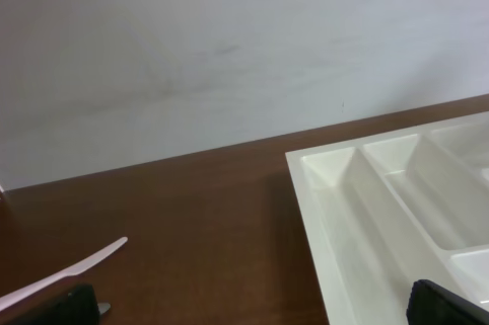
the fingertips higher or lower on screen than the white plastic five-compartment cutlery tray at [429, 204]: lower
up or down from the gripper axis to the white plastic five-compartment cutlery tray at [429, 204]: down
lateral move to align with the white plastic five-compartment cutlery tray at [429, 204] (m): 0.194 right
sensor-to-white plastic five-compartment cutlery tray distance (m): 0.367
